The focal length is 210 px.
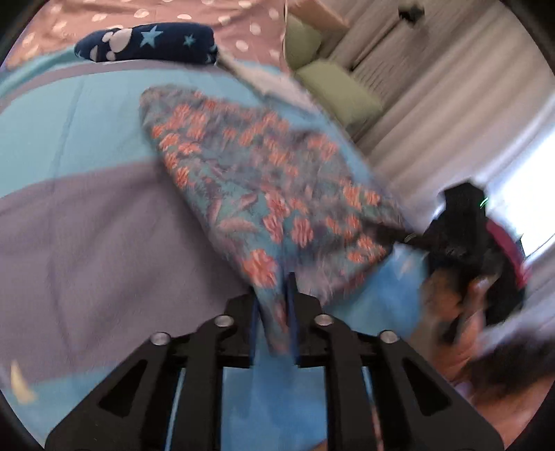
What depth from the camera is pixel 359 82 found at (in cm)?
106.1

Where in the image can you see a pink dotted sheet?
(242, 24)

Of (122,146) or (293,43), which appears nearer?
(122,146)

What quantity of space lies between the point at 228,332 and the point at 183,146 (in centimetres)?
15.4

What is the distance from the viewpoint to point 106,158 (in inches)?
5.62

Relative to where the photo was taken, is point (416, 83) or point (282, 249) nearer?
point (282, 249)

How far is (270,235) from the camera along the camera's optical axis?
13.0 cm

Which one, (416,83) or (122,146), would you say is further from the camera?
(416,83)

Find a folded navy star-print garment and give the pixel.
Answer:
(149, 41)

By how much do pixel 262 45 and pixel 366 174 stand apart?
0.880m

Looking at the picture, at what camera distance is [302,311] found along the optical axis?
0.084m

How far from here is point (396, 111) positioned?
0.983 meters

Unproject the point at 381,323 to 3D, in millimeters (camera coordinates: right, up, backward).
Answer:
(122, -112, -205)

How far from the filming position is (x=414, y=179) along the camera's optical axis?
1.046 metres

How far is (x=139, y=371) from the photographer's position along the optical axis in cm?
4.8

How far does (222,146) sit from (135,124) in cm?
10.7

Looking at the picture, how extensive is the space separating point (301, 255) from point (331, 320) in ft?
0.258

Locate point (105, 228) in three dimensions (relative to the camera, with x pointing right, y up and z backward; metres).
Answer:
(-0.122, -0.002, -0.118)

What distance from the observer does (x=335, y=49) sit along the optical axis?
3.592 feet
